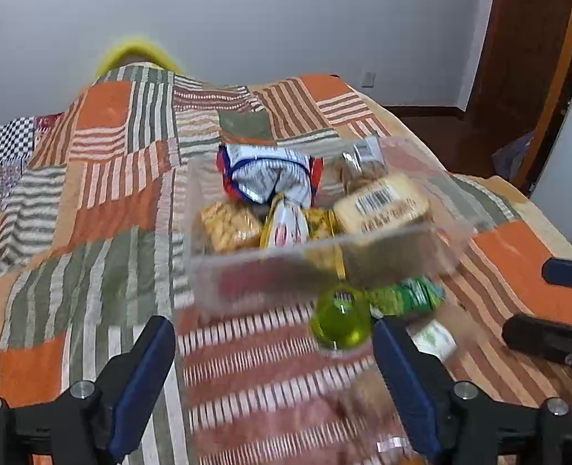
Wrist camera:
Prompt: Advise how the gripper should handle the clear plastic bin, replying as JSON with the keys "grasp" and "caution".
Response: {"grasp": "hold it firmly by its rim or opposite walls", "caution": "keep it level so the items inside do not spill out"}

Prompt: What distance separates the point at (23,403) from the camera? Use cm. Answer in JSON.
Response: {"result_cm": 21}

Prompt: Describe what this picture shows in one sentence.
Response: A clear bin filled with small packaged items sits on a striped, patterned cloth, with a few more items lying in front of it and dark gripper parts at the edges of the view.

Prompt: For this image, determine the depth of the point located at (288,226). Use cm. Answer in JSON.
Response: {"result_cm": 27}

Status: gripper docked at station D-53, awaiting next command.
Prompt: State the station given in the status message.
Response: Station D-53

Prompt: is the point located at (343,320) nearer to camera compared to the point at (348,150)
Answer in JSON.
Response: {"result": true}

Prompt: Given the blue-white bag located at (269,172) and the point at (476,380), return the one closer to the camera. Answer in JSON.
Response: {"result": "point at (476,380)"}

